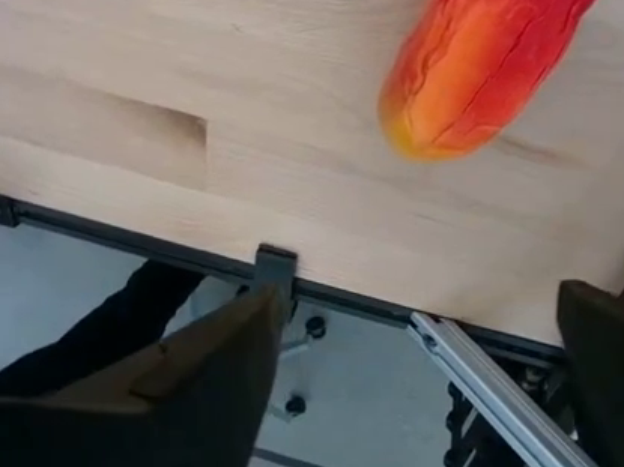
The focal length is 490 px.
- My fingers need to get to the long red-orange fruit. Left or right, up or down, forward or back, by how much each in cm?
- Right: 2.9 cm, then up: 5.1 cm, then forward: 8.6 cm
